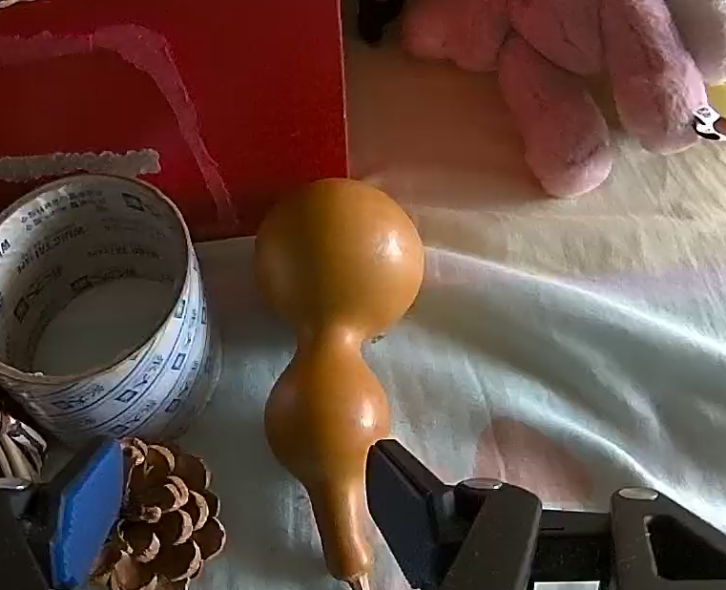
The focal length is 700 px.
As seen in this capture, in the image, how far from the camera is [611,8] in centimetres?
24.4

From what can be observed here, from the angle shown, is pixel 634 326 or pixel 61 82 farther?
pixel 634 326

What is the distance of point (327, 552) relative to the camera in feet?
0.662

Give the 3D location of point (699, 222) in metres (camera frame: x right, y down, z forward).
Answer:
(0.145, -0.029, 0.278)

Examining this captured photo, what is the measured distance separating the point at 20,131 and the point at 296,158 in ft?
0.292

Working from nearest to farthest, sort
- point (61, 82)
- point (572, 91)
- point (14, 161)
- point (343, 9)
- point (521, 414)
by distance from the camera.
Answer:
point (61, 82) → point (14, 161) → point (521, 414) → point (572, 91) → point (343, 9)

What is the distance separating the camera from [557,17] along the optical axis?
0.833ft

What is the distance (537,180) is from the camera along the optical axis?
28.8cm

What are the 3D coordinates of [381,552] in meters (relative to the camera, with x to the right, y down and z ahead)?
(0.007, 0.078, 0.209)

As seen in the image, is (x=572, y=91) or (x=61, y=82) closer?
(x=61, y=82)

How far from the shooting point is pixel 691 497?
8.42 inches

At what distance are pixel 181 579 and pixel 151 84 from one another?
0.146 metres

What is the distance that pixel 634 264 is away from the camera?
268mm

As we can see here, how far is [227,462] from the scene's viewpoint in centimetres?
22.8

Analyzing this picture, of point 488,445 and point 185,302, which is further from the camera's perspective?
point 488,445

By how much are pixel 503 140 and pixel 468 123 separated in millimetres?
18

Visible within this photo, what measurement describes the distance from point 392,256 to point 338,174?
0.035 metres

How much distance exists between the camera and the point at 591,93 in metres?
0.279

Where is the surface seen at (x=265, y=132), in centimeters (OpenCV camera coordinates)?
(-2.9, -5.0, 21.4)

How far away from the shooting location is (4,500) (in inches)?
3.16

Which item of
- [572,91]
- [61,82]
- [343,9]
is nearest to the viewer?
[61,82]

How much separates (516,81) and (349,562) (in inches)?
7.64

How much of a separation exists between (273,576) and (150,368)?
7.5 cm
